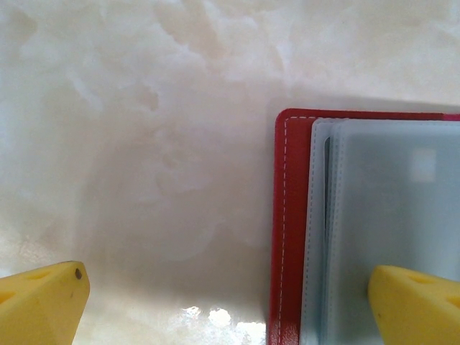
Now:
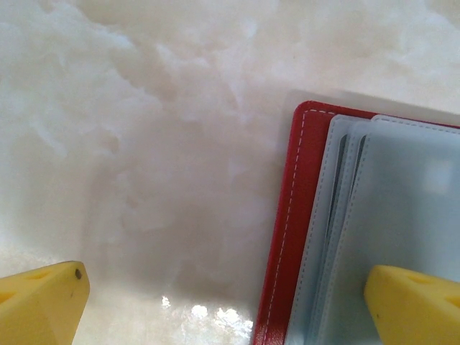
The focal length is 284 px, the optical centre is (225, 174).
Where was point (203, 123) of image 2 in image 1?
[247, 84]
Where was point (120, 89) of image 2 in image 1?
[163, 44]
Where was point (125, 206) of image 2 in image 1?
[161, 165]
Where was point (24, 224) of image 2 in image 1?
[53, 179]
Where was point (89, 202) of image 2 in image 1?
[123, 159]
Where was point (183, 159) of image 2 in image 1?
[224, 119]
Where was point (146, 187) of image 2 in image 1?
[184, 146]
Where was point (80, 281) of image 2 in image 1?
on the gripper
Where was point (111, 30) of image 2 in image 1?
out of view
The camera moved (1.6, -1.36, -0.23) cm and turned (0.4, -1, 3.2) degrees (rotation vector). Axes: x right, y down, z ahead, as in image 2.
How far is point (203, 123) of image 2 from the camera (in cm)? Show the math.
Same point in image 1: (247, 84)
Lens distortion: small
Corrected for the turn = (247, 84) rotated by (-0.4, 1, -3.2) degrees = (247, 85)
Disparity in x = 247 - 203 = 44 px
Pixels from centre = 247 - 225 = 22 px
Depth = (focal length × move right - pixels from centre × move ahead) / disparity = (284 × 1.6 - 22 × (-0.23)) / 44 = (454.4 - (-5.06)) / 44 = 459.46 / 44 = 10.4 cm
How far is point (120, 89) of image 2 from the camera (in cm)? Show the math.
Same point in image 1: (163, 44)
Lens distortion: small
Corrected for the turn = (163, 44) rotated by (-0.4, 1, -3.2) degrees = (161, 50)
Disparity in x = 161 - 120 = 41 px
Pixels from centre = 161 - 225 = -64 px
Depth = (focal length × move right - pixels from centre × move ahead) / disparity = (284 × 1.6 - (-64) × (-0.23)) / 41 = (454.4 - 14.72) / 41 = 439.68 / 41 = 10.7 cm
